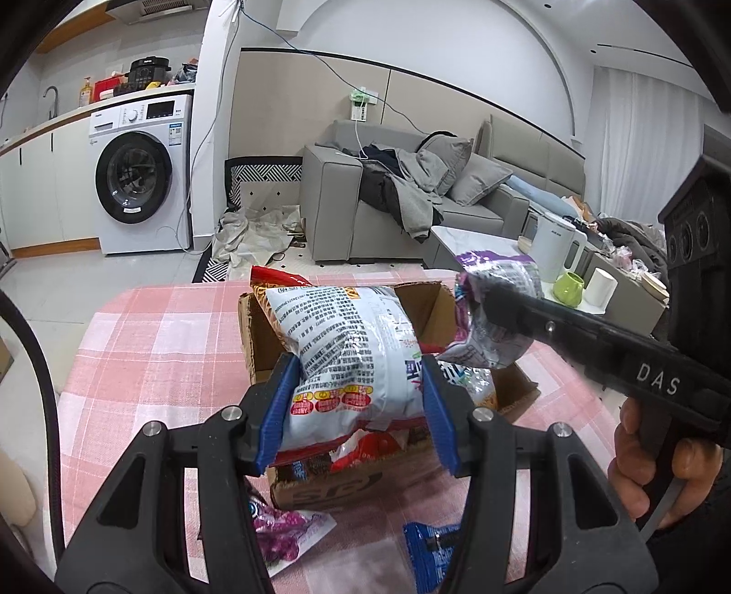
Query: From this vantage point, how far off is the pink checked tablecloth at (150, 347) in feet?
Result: ~1.1 ft
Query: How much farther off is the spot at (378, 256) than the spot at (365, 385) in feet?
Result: ~5.7 ft
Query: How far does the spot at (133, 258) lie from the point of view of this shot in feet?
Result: ~4.9 ft
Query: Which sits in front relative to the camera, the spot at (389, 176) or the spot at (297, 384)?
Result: The spot at (297, 384)
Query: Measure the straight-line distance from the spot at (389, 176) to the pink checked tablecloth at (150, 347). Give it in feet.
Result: ~5.2 ft
